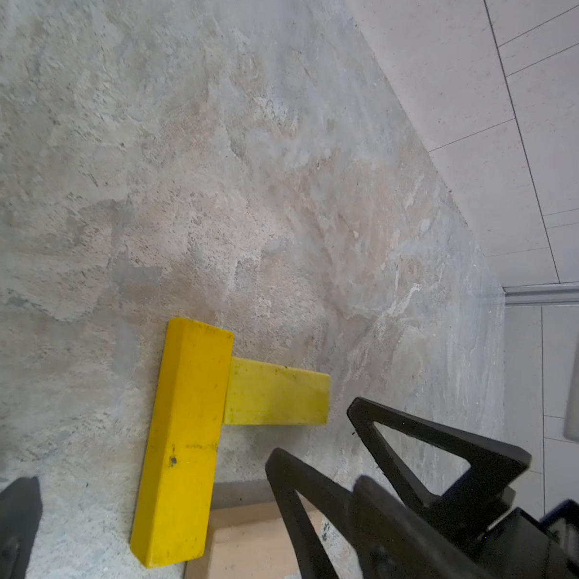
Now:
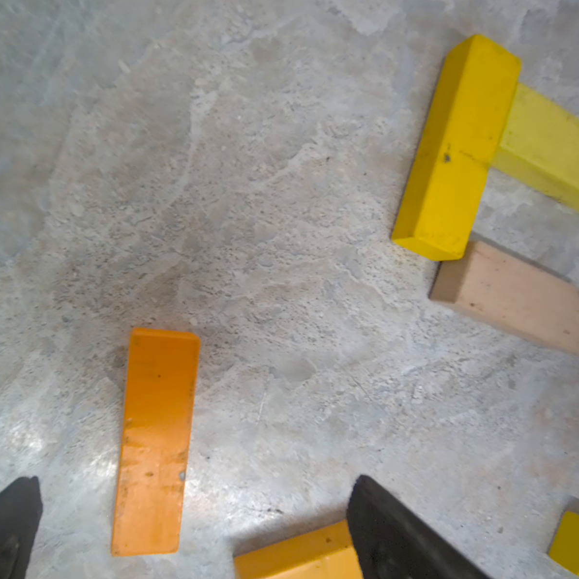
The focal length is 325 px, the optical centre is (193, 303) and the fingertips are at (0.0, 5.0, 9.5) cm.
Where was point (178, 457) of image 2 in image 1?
out of view
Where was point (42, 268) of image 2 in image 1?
out of view
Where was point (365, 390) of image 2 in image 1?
out of view
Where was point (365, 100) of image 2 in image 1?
[77, 398]
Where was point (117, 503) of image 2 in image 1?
out of view
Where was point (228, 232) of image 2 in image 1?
out of view
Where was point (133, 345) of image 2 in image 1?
out of view
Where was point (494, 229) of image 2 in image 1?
[237, 470]
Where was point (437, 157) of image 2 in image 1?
[163, 463]
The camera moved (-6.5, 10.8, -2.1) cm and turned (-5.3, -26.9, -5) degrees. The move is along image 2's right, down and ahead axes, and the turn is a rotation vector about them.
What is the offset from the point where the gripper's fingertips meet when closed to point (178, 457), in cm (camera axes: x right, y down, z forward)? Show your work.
In image 1: out of view, so can't triangulate
Depth ≈ 13.3 cm
Right of the camera ≈ -0.6 cm
Down from the camera ≈ 5.9 cm
Offset = (right, down, depth) - fingertips = (-0.6, 5.9, 13.3) - (0.0, 5.0, 9.5) = (-0.6, 0.9, 3.8) cm
Between the fingers? no
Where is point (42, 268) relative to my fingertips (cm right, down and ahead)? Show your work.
In image 1: out of view, so can't triangulate
Depth ≈ 13.1 cm
Right of the camera = (x - centre x) × depth / focal length = (42 - 193) × 13.1 / 325 = -6.1 cm
Down from the camera = (y - centre y) × depth / focal length = (268 - 303) × 13.1 / 325 = -1.4 cm
Offset = (right, down, depth) - fingertips = (-6.1, -1.4, 13.1) - (0.0, 5.0, 9.5) = (-6.1, -6.4, 3.6) cm
Between the fingers? no
